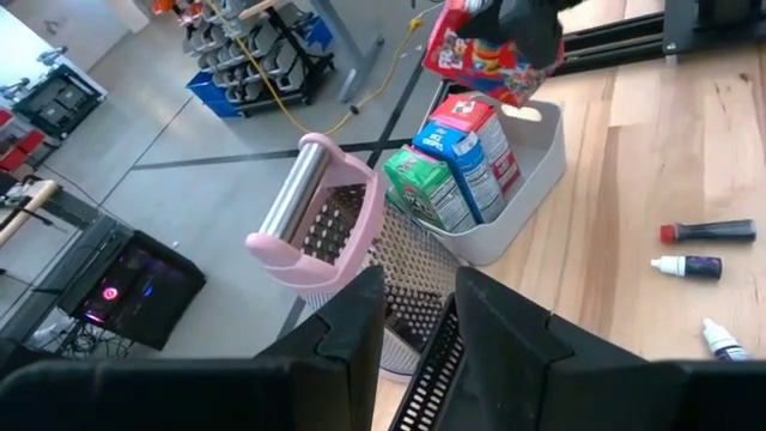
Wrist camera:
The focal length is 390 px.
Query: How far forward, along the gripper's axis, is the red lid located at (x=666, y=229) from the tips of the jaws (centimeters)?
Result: 24.3 cm
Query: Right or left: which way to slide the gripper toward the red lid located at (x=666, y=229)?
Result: right
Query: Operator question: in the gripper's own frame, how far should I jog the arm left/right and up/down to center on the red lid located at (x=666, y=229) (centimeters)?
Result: right 25.4 cm, down 7.7 cm
